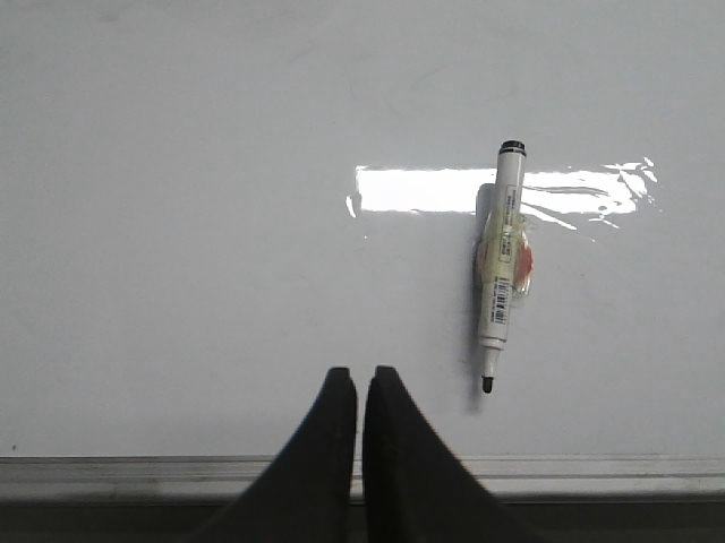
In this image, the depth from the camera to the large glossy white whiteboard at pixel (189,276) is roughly 30.1 cm.
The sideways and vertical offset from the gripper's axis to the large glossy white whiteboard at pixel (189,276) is 9.0 cm to the left and 4.8 cm down.
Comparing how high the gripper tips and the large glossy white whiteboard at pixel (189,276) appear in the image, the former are lower.
